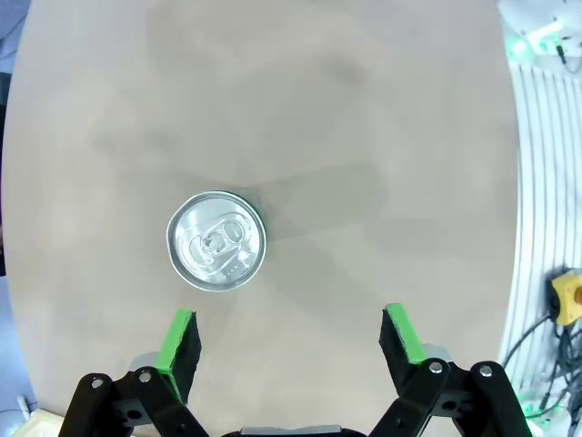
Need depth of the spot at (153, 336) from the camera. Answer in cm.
about 30.3 cm
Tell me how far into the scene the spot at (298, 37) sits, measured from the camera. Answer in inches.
about 11.0 in
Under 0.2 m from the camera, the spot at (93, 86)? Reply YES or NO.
NO
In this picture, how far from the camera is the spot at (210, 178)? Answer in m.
about 0.291 m
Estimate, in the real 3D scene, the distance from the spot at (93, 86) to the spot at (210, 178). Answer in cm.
about 17.0 cm
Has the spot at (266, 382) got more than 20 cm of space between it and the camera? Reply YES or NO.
YES
